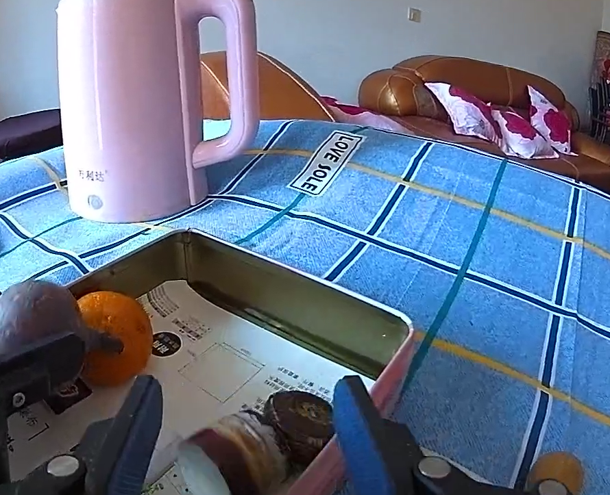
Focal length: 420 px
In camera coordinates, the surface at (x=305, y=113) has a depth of 42.9 inches.
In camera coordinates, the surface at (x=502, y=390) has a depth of 7.9 inches.
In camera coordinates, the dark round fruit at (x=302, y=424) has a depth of 5.9 inches.
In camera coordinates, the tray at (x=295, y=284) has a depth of 8.3 inches.
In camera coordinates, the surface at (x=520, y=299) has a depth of 10.5 inches.
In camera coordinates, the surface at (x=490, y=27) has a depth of 102.9 inches.
